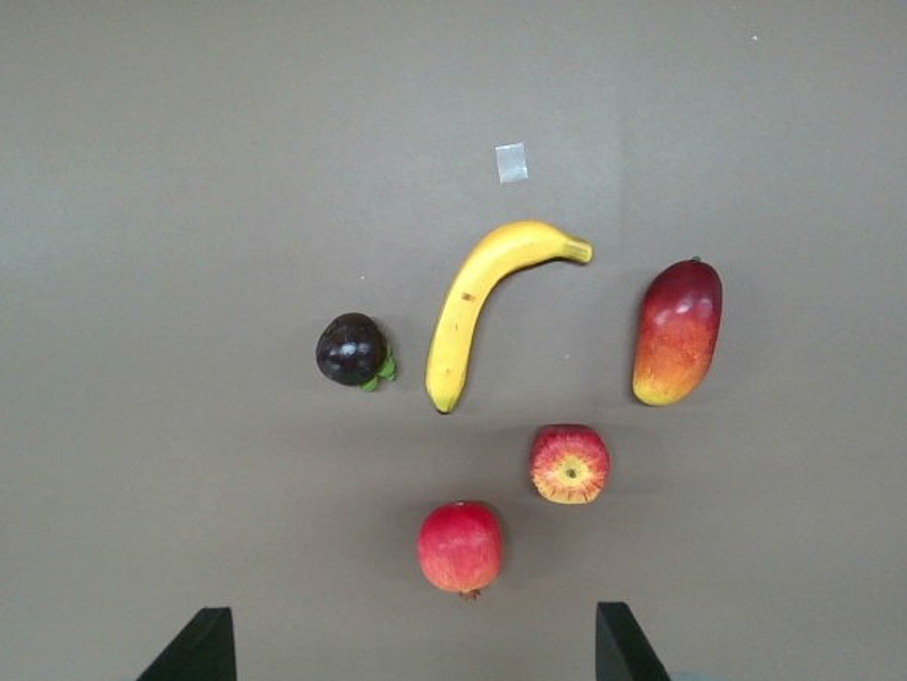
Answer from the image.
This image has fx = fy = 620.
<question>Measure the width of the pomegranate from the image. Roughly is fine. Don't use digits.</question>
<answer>seven centimetres</answer>
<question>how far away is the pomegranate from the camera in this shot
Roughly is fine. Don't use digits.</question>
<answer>fifty-two centimetres</answer>
